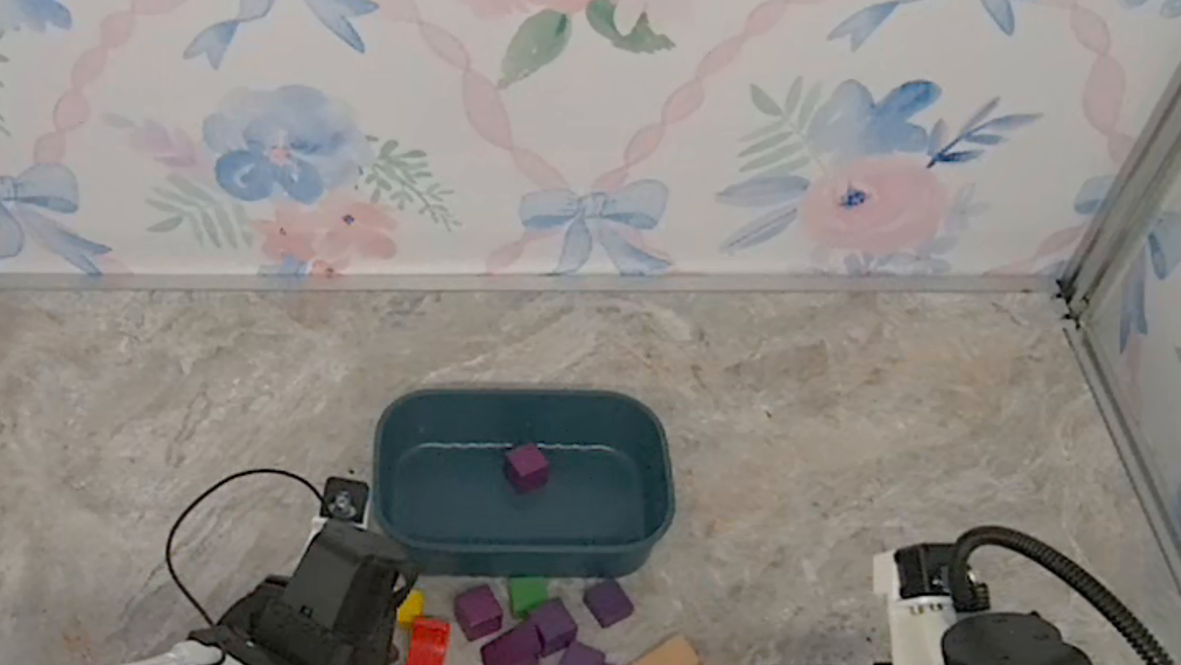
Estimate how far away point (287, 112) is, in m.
1.113
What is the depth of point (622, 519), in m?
1.048
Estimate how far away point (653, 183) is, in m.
1.177
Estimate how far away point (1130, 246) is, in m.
1.193
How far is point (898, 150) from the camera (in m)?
1.152
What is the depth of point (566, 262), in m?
1.255
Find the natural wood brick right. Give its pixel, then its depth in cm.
(673, 662), 96.3 cm
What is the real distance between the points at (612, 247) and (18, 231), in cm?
59.4
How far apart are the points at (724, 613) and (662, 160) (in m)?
0.428
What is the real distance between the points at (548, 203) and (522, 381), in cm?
18.0
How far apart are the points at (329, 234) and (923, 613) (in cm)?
69.9
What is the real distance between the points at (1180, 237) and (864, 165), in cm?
28.7
